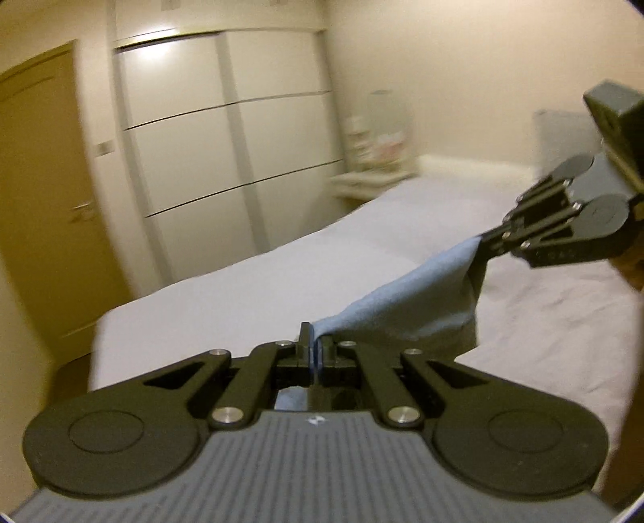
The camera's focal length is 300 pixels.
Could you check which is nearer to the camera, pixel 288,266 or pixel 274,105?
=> Pixel 288,266
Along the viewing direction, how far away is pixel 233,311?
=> Approximately 2.9 feet
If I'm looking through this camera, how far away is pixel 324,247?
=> Approximately 4.0 feet
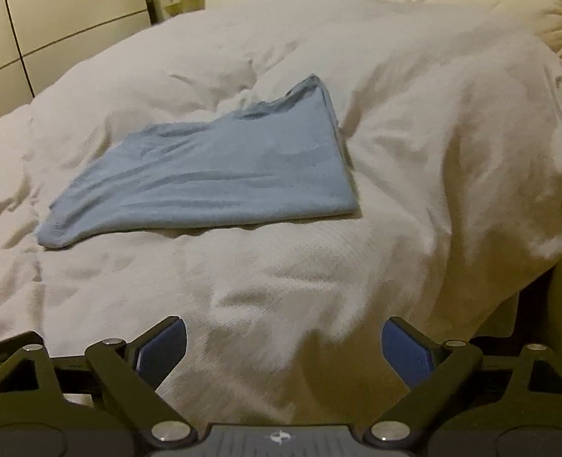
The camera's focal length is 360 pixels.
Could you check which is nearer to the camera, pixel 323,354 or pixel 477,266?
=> Pixel 323,354
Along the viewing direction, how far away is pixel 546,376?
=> Approximately 0.2 feet
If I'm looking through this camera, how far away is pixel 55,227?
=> Approximately 1.0 feet
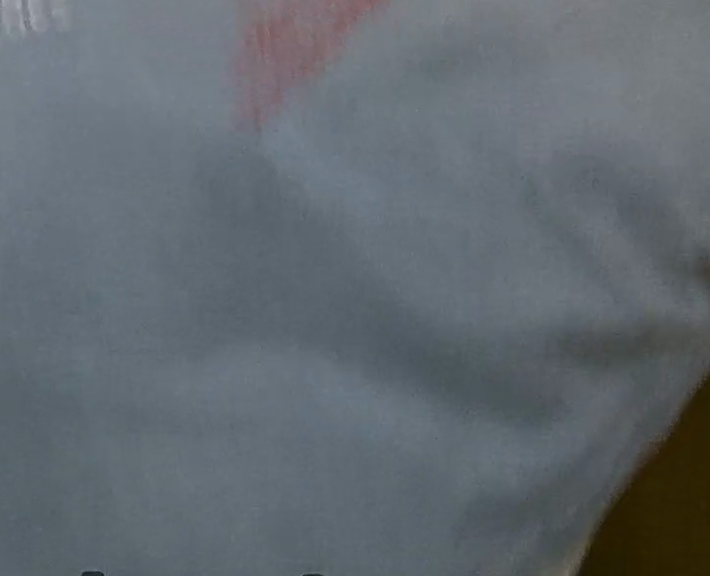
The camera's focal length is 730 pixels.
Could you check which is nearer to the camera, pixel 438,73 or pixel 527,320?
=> Pixel 527,320
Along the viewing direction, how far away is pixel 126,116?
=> Approximately 0.7 feet
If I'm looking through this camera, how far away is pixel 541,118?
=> Approximately 0.8 feet
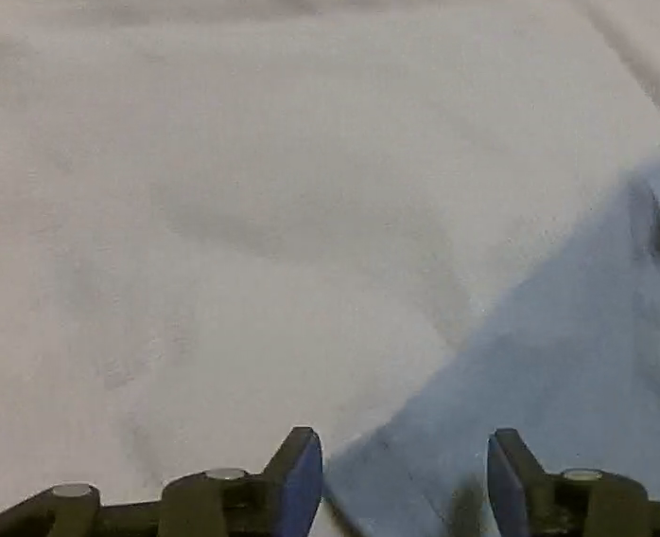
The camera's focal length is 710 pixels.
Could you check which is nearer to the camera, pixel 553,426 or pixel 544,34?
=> Pixel 553,426
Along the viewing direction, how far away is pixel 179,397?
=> Approximately 0.6 feet
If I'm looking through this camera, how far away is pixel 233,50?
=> Approximately 0.8 feet
